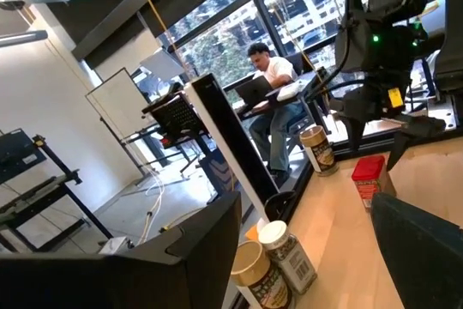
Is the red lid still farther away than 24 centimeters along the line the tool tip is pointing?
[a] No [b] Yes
[b]
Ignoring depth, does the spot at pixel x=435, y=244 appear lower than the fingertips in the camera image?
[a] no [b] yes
[b]
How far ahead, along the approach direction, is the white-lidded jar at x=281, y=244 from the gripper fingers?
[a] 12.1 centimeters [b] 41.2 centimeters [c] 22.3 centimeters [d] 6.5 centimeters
[c]
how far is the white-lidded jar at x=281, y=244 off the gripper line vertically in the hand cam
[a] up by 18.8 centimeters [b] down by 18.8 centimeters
[b]
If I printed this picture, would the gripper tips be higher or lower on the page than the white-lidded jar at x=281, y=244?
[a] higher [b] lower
[a]
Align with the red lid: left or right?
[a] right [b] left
[a]
